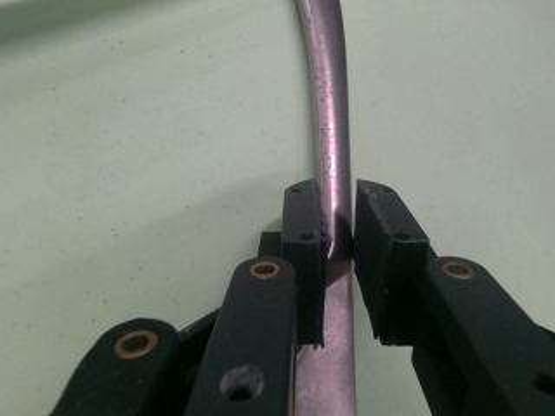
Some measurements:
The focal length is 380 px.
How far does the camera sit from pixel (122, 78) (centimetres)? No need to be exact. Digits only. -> 11
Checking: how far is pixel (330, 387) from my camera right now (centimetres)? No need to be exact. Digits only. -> 9
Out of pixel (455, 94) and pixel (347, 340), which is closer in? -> pixel (347, 340)
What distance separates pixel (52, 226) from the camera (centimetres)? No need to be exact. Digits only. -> 9
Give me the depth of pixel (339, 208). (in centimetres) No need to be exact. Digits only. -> 10
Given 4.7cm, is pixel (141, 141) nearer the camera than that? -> No.
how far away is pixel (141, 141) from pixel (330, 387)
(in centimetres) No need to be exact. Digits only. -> 8
